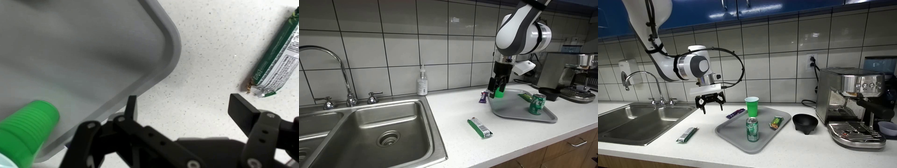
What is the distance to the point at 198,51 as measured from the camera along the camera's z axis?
25.5 centimetres

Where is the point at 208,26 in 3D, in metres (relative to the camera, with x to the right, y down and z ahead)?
(0.081, -0.079, 0.239)

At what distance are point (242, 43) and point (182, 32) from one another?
88mm

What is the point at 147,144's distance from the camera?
0.084m

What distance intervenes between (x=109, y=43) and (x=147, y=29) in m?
0.061

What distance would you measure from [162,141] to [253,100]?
262 millimetres

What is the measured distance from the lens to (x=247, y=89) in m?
0.266

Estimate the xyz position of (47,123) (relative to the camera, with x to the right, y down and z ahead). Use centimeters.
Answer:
(-17.1, 6.8, 28.1)

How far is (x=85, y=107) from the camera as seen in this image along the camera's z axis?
0.308m

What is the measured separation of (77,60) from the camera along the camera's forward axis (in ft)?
0.884

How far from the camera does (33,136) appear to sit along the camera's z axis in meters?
0.246

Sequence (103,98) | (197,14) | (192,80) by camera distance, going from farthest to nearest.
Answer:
(103,98) → (192,80) → (197,14)

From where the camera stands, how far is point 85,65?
10.72 inches

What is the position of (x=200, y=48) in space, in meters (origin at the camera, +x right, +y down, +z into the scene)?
(0.073, -0.050, 0.253)

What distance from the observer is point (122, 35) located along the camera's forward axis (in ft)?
0.814

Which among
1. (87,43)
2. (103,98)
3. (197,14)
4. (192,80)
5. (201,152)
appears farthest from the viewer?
(103,98)

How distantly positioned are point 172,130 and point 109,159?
0.159m

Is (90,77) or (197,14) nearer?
(197,14)

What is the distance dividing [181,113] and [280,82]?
0.508 feet

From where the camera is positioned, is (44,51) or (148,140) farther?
(44,51)

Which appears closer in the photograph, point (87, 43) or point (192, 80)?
point (87, 43)

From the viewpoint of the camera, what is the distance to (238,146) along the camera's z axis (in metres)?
0.088

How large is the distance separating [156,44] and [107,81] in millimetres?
102
